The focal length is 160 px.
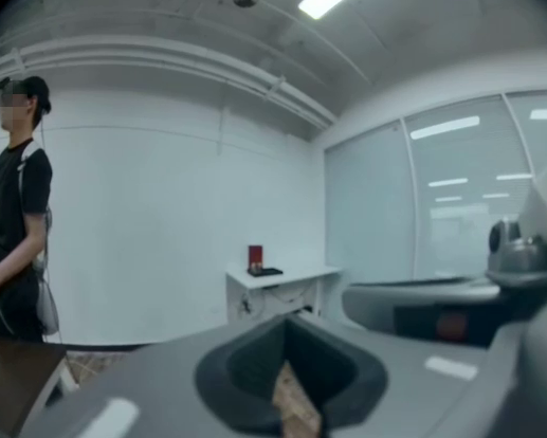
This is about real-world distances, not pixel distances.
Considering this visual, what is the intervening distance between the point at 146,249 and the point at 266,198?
1.336 metres

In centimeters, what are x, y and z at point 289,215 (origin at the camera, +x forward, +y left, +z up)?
(205.8, -20.5, 5.0)

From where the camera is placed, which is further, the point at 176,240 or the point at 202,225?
the point at 202,225

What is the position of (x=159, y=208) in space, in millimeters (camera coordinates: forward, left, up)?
(1282, 1023, 108)

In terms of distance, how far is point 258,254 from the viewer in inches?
62.68

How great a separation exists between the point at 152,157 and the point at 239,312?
179.9cm

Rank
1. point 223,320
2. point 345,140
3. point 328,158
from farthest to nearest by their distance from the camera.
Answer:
point 328,158 > point 345,140 > point 223,320

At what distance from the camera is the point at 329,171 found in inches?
80.38

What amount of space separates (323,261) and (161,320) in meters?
1.934

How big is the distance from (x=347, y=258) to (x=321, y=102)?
2.413 m

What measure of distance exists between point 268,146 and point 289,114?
2.520 ft

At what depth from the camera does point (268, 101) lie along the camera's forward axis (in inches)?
80.20

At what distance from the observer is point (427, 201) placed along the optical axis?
105.1 centimetres

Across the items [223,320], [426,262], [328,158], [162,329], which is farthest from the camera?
[328,158]

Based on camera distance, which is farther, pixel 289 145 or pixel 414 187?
pixel 289 145

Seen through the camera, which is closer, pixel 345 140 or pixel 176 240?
pixel 176 240

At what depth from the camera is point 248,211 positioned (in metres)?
1.755

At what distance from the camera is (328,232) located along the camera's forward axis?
1963 millimetres

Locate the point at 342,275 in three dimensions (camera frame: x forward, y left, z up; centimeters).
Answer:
(171.3, -81.6, -66.6)

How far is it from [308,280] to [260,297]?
29.05 inches

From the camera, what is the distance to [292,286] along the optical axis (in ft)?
6.433

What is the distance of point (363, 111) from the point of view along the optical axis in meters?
1.634

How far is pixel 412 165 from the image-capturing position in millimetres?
1169
